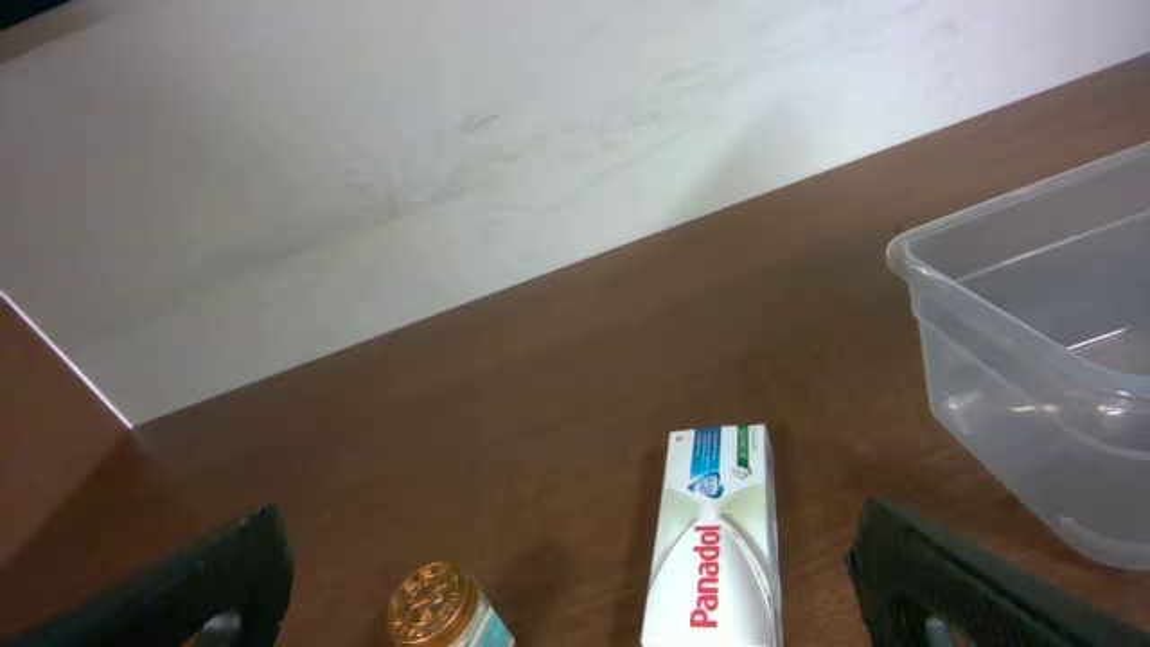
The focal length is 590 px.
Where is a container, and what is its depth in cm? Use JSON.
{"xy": [441, 613], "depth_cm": 22.8}
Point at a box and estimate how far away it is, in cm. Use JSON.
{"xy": [712, 586], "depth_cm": 23.5}
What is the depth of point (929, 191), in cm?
49.9
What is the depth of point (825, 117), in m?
0.585
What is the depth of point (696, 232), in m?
0.591
